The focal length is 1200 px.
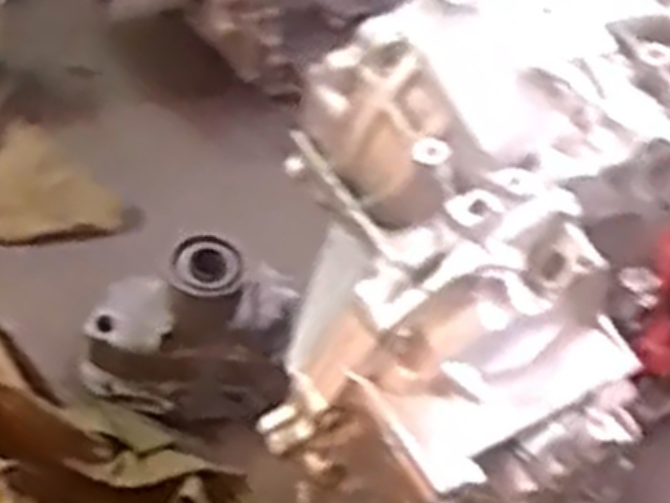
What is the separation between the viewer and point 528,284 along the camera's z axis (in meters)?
0.710

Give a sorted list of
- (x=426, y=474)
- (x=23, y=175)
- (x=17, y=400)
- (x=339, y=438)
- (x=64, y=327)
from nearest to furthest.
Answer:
(x=426, y=474) < (x=339, y=438) < (x=17, y=400) < (x=64, y=327) < (x=23, y=175)

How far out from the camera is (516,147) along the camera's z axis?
0.739 meters

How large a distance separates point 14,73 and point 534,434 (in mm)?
770

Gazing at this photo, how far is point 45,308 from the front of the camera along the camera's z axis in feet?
3.492

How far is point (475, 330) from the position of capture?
0.712 m

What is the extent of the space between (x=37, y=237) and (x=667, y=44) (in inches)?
24.25

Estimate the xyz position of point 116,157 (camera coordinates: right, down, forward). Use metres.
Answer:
(-0.226, -0.098, 1.238)

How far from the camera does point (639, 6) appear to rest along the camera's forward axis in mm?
828

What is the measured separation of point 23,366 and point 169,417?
0.150 metres

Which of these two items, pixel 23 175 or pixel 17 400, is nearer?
pixel 17 400

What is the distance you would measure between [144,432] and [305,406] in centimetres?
30.0

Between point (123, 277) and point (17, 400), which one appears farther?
point (123, 277)

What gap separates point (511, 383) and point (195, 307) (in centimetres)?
36.4

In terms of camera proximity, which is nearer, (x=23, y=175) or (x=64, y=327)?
(x=64, y=327)

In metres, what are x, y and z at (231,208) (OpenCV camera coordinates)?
(-0.102, -0.042, 1.176)

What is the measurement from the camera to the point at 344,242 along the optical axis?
825 millimetres

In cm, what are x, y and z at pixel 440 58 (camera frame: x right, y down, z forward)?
(6.6, -12.2, 76.6)

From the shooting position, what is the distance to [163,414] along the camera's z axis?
102.1 cm

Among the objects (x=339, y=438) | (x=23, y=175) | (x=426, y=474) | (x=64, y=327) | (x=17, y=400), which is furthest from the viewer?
(x=23, y=175)

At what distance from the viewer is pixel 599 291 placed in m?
0.720

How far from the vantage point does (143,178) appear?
121.8 cm

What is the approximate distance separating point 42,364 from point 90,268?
0.436 feet
